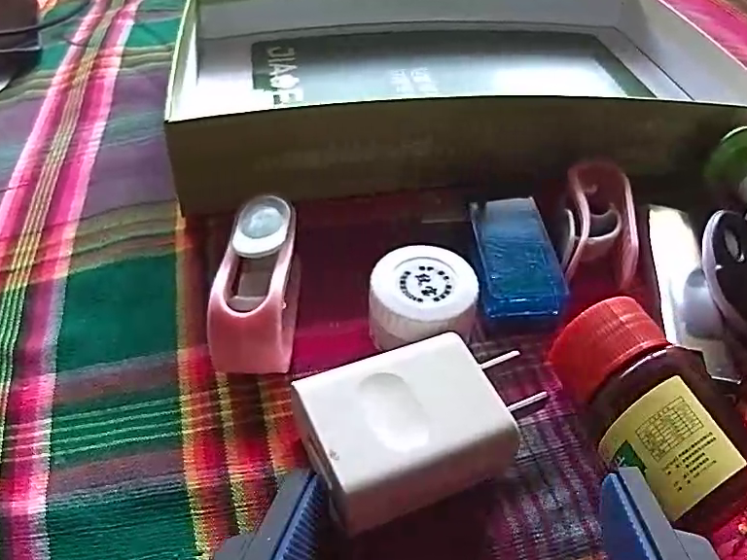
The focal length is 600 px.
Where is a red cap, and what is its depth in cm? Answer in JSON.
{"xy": [607, 340], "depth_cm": 13.3}
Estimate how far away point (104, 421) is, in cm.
12.9
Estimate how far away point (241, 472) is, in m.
0.13
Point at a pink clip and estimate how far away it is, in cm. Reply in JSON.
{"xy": [256, 289], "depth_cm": 14.1}
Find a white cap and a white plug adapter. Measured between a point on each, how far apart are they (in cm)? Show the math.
White cap: pixel (423, 294), depth: about 14.4 cm
White plug adapter: pixel (407, 430), depth: about 11.8 cm
Offset in the image plane: about 2.8 cm
Depth offset = 14.4 - 11.8 = 2.6 cm
Straight-line distance = sqrt(offset in the image plane^2 + depth offset^2) = sqrt(2.8^2 + 2.6^2) = 3.8 cm
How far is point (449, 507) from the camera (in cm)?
12.9
